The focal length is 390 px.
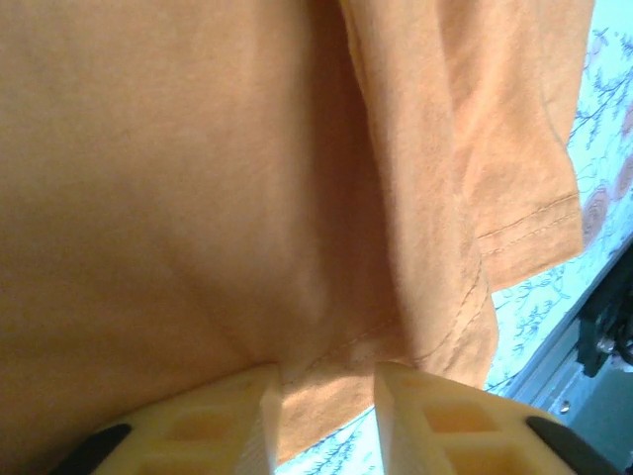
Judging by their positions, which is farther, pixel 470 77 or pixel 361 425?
pixel 361 425

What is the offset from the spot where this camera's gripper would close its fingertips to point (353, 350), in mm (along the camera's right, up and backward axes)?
(7, 4, -12)

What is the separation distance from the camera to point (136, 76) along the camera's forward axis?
0.062 meters

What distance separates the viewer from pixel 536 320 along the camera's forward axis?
0.198 metres

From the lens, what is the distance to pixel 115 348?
7.1 centimetres

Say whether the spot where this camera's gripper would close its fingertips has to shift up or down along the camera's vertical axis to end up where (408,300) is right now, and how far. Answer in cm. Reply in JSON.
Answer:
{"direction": "up", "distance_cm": 1.8}

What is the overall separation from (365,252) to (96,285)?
6.2 cm

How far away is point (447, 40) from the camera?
9.9cm

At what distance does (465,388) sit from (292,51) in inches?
2.96

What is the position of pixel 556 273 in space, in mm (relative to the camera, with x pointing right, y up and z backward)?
(121, -18, -196)

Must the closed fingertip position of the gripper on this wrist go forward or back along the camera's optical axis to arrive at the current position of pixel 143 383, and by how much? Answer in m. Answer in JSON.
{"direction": "back", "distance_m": 0.018}

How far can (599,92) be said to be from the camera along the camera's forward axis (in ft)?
0.546

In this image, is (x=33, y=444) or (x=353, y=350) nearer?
(x=33, y=444)

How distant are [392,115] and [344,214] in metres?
0.026

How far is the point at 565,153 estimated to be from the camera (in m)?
0.138

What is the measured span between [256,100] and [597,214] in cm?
21.2

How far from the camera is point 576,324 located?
242 millimetres

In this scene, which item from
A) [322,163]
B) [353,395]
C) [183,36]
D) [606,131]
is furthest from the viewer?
[606,131]

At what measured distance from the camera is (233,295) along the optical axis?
0.274 ft

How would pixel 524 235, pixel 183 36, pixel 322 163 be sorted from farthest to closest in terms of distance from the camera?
1. pixel 524 235
2. pixel 322 163
3. pixel 183 36

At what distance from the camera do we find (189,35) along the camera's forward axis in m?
0.065

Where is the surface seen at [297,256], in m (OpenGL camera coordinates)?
(-0.005, -0.004, -0.090)

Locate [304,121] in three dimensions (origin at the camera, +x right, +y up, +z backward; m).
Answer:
(-0.003, 0.025, -0.083)

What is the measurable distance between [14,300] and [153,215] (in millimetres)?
25

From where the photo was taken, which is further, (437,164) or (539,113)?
(539,113)

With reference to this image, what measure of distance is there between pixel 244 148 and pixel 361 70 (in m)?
0.030

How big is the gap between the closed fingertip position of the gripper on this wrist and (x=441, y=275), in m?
0.042
